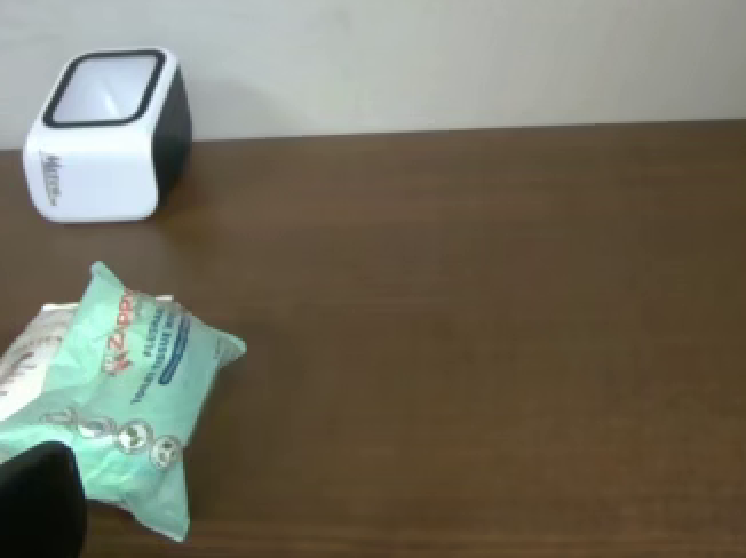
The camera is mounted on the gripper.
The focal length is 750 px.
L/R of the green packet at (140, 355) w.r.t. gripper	left
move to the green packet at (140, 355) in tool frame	131 mm to the left / 117 mm down / 191 mm forward
